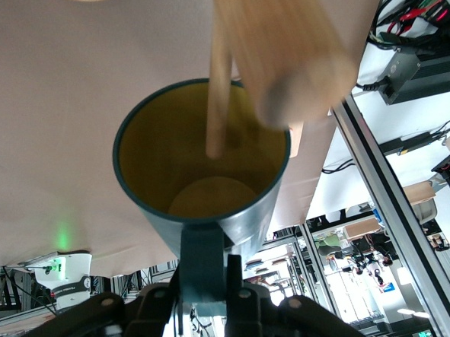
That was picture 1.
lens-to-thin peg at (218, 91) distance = 0.139 metres
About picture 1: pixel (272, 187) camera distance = 0.125 metres
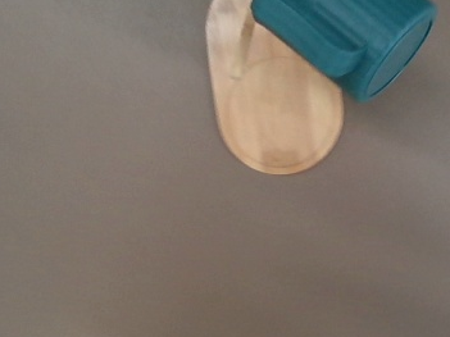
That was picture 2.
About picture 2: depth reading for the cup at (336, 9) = 0.300 metres
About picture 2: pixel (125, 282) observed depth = 0.607 metres
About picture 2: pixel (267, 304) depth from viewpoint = 0.599 metres
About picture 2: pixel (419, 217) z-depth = 0.574 metres
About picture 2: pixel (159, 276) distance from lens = 0.603 metres
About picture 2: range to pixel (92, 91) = 0.580 metres
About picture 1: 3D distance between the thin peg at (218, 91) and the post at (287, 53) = 0.081 metres
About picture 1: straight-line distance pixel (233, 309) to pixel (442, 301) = 0.485 metres
